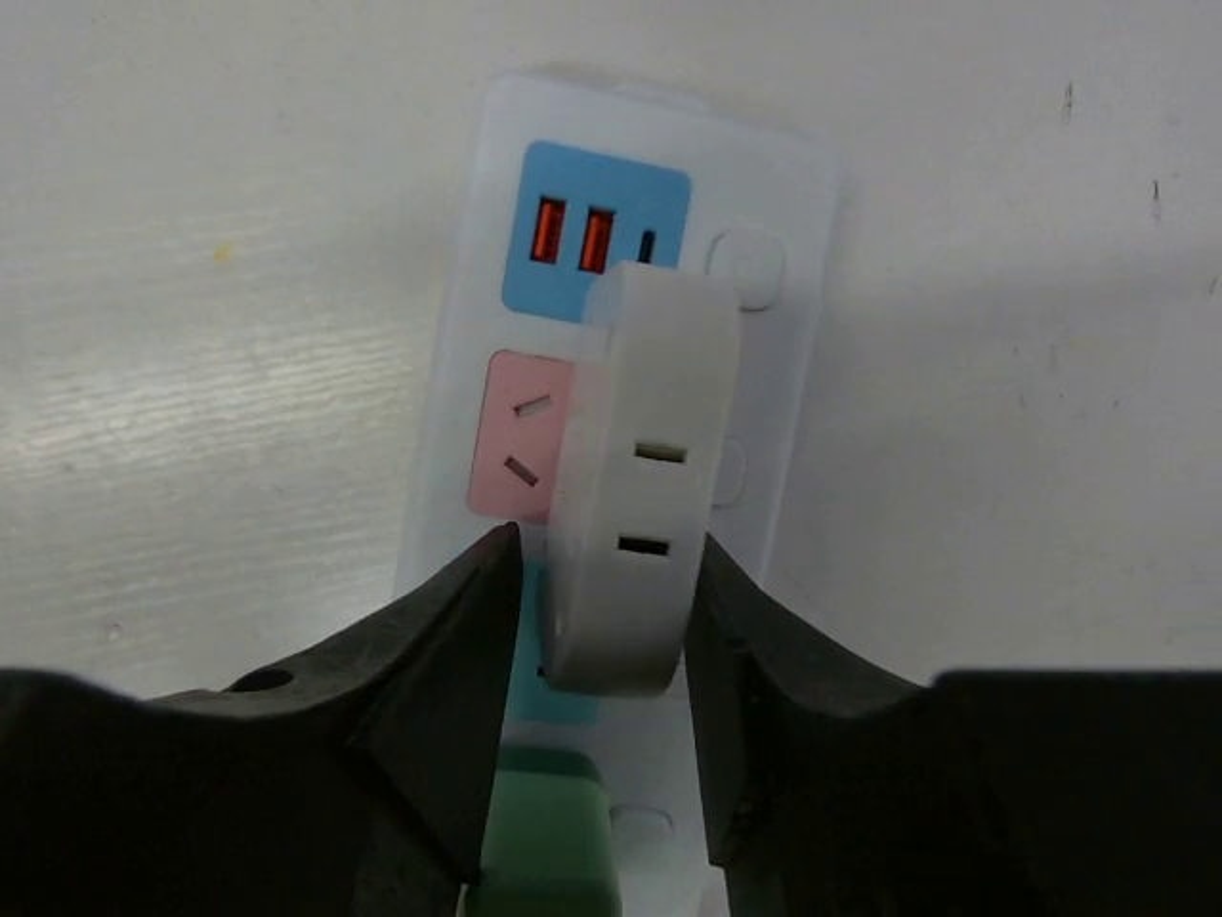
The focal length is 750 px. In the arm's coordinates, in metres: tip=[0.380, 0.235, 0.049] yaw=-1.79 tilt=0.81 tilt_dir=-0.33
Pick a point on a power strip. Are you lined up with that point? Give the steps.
Power strip: at (596, 172)
Going straight down, the gripper lands at: (599, 547)
Offset right in the image ≈ 0.001 m
Offset up in the image ≈ 0.077 m
Image right, in the arm's axes = (cos(yaw), sin(yaw)) = (cos(-1.79), sin(-1.79)) = (-0.217, -0.976)
Image up, in the arm's axes = (-sin(yaw), cos(yaw)) = (0.976, -0.217)
Move = offset right × image right + offset up × image up = 0.001 × (-0.217, -0.976) + 0.077 × (0.976, -0.217) = (0.075, -0.018) m
Target = tip + move = (0.380, 0.235) + (0.075, -0.018) = (0.455, 0.217) m
Length of the move = √(0.075² + (-0.018)²) = 0.077 m
Lined up (within 0.02 m)? 0.077 ≥ 0.02, so no
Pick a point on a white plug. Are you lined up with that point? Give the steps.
White plug: at (652, 402)
Going straight down, the gripper lands at: (599, 547)
Offset right in the image ≈ 0.006 m
Offset up in the image ≈ 0.029 m
Image right, in the arm's axes = (cos(yaw), sin(yaw)) = (cos(-1.79), sin(-1.79)) = (-0.217, -0.976)
Image up, in the arm's axes = (-sin(yaw), cos(yaw)) = (0.976, -0.217)
Move = offset right × image right + offset up × image up = 0.006 × (-0.217, -0.976) + 0.029 × (0.976, -0.217) = (0.027, -0.012) m
Target = tip + move = (0.380, 0.235) + (0.027, -0.012) = (0.407, 0.223) m
Length of the move = √(0.027² + (-0.012)²) = 0.030 m
Lined up (within 0.02 m)? 0.030 ≥ 0.02, so no
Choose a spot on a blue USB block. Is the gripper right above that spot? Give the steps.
Blue USB block: at (592, 211)
Going straight down, the gripper lands at: (599, 547)
Offset right in the image ≈ 0.000 m
Offset up in the image ≈ 0.070 m
Image right, in the arm's axes = (cos(yaw), sin(yaw)) = (cos(-1.79), sin(-1.79)) = (-0.217, -0.976)
Image up, in the arm's axes = (-sin(yaw), cos(yaw)) = (0.976, -0.217)
Move = offset right × image right + offset up × image up = 0.000 × (-0.217, -0.976) + 0.070 × (0.976, -0.217) = (0.068, -0.015) m
Target = tip + move = (0.380, 0.235) + (0.068, -0.015) = (0.448, 0.220) m
Length of the move = √(0.068² + (-0.015)²) = 0.070 m
Lined up (within 0.02 m)? 0.070 ≥ 0.02, so no
